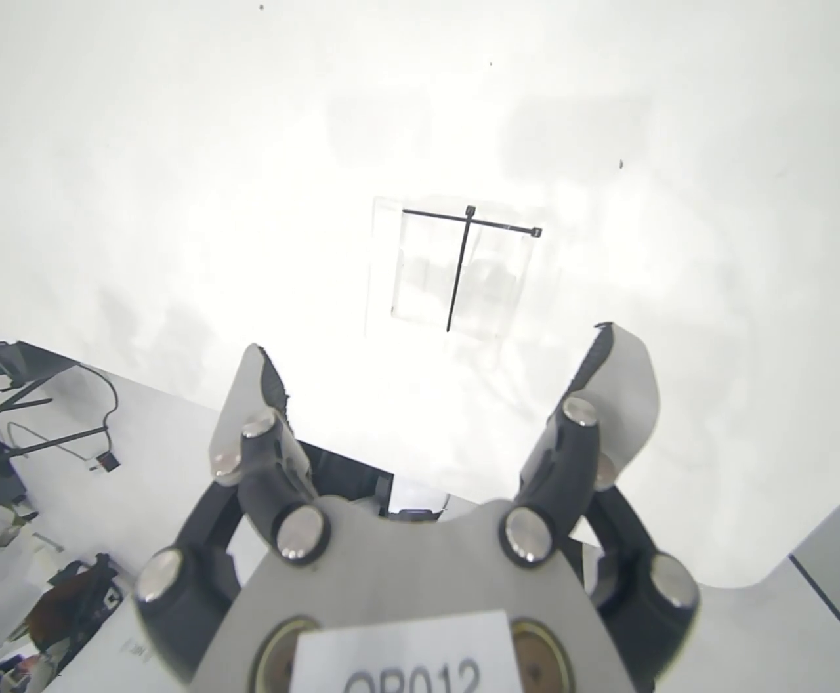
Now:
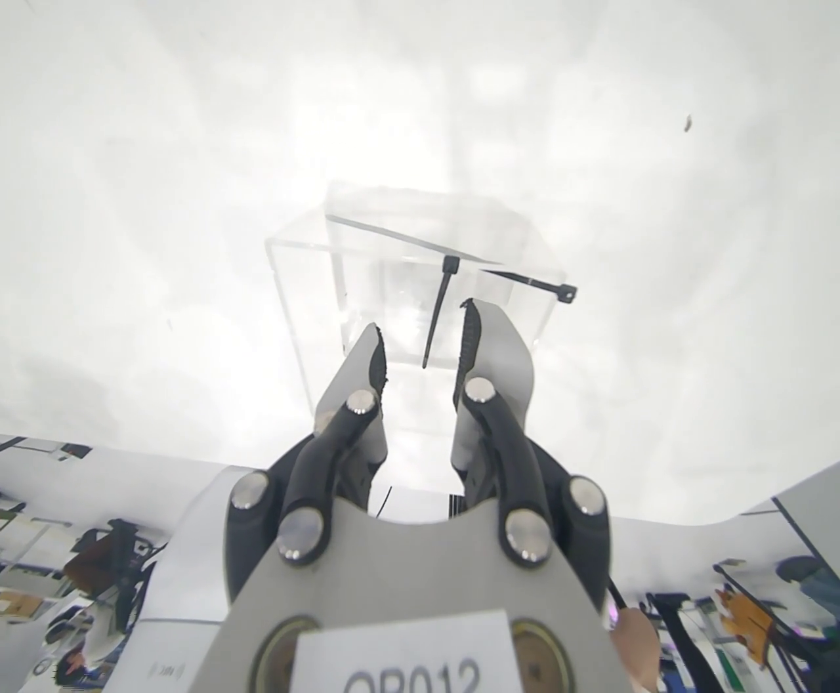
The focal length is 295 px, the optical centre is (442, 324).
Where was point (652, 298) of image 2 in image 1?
[613, 284]
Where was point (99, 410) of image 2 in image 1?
[195, 361]
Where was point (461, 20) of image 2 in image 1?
[490, 117]
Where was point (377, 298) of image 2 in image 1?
[421, 274]
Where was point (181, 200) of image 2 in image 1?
[324, 201]
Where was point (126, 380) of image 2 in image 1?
[230, 333]
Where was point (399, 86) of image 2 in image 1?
[457, 145]
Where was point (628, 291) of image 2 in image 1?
[595, 277]
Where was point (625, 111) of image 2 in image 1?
[576, 160]
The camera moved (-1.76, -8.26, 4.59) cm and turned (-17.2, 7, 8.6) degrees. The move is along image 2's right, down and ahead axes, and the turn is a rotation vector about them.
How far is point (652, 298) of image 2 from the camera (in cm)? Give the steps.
Match in image 1: (613, 284)
Lens distortion: small
Without the rotation = (613, 284) rotated by (17.2, -7, -8.6) degrees = (567, 168)
Shift in y = 168 - 298 = -130 px
Pixels from centre = 168 - 324 = -156 px
Depth = (focal length * move down - pixels from centre * move ahead) / shift = (295 * (-8.26) - (-156) * 4.59) / (-130) = (-2436.7 - (-716.04)) / (-130) = -1720.66 / (-130) = 13.2 cm
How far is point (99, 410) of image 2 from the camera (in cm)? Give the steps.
Match in image 1: (195, 361)
Lens distortion: small
Without the rotation = (195, 361) rotated by (17.2, -7, -8.6) degrees = (133, 315)
Shift in y = 315 - 410 = -95 px
Pixels from centre = 315 - 324 = -9 px
Depth = (focal length * move down - pixels from centre * move ahead) / shift = (295 * (-8.26) - (-9) * 4.59) / (-95) = (-2436.7 - (-41.31)) / (-95) = -2395.39 / (-95) = 25.2 cm
